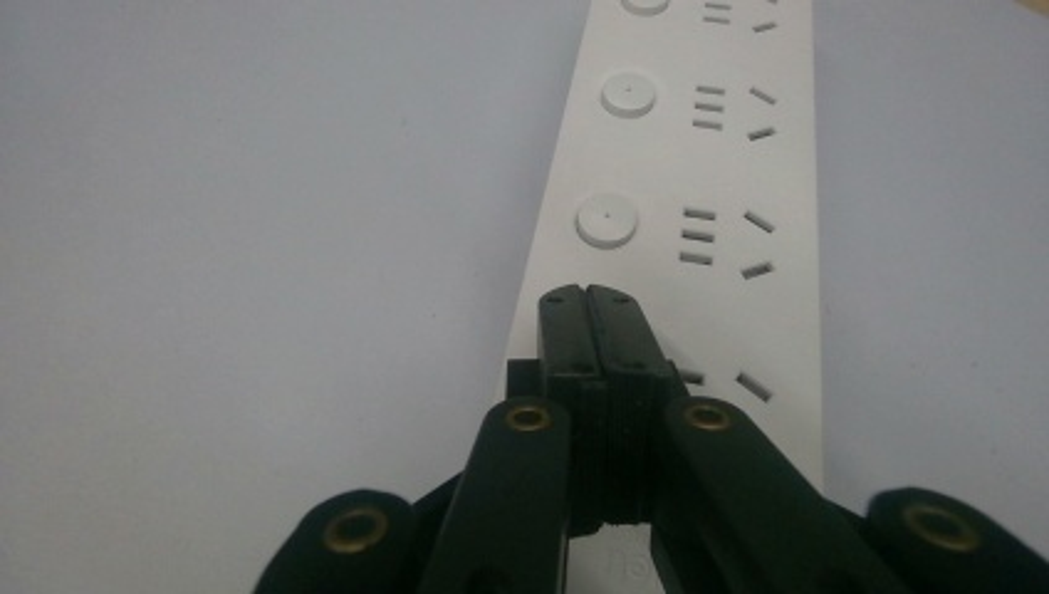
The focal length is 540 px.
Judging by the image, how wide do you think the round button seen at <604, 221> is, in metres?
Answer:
Approximately 0.015 metres.
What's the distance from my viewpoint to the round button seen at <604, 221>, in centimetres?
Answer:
Approximately 13.0 centimetres.
